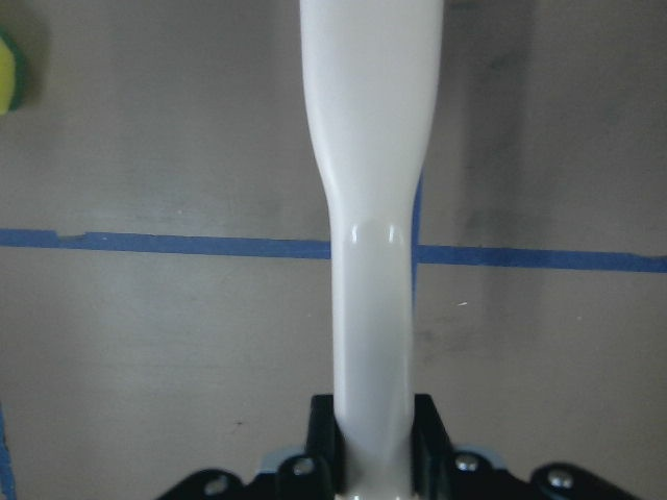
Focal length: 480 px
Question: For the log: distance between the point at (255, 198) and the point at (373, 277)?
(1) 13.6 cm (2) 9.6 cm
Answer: (1) 13.6 cm

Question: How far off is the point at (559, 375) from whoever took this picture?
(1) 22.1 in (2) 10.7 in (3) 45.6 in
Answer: (2) 10.7 in

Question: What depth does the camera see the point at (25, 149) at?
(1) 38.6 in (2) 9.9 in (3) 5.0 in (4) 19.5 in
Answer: (2) 9.9 in

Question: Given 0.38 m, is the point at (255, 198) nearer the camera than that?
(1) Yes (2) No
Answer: (1) Yes

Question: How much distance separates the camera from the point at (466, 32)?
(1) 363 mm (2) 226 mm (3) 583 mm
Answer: (2) 226 mm

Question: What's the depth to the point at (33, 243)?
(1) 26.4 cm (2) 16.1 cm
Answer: (1) 26.4 cm

